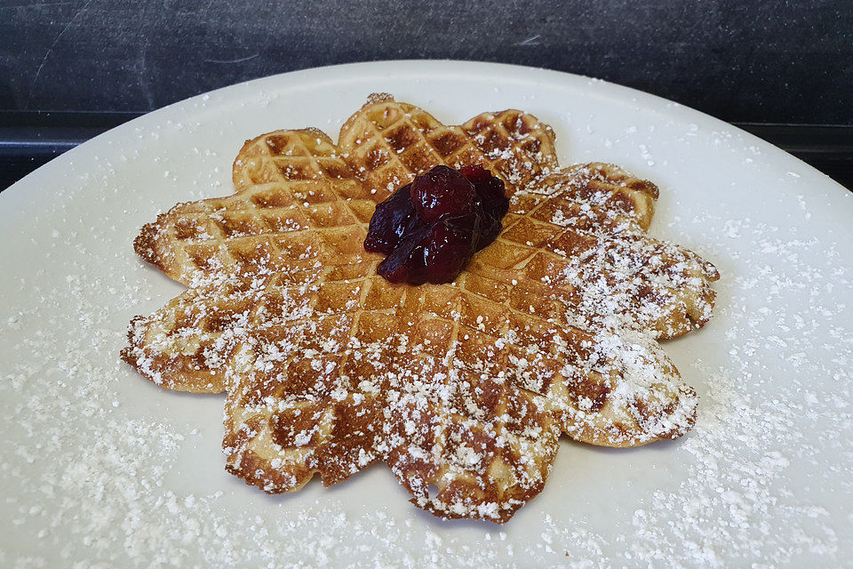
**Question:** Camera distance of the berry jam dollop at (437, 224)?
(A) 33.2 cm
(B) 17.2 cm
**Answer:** A

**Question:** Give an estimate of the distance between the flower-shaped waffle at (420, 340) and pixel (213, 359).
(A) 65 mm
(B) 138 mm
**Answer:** A

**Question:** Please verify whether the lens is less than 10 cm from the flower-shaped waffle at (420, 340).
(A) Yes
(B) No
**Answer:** B

